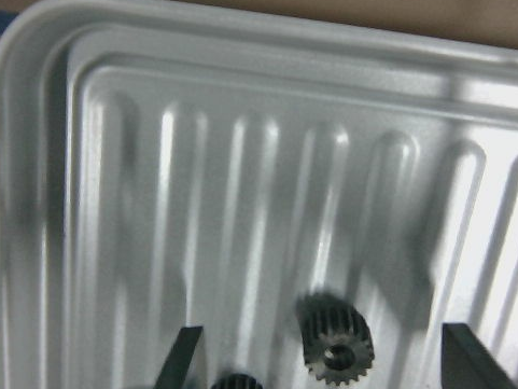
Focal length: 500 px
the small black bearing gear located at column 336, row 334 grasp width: 20 mm
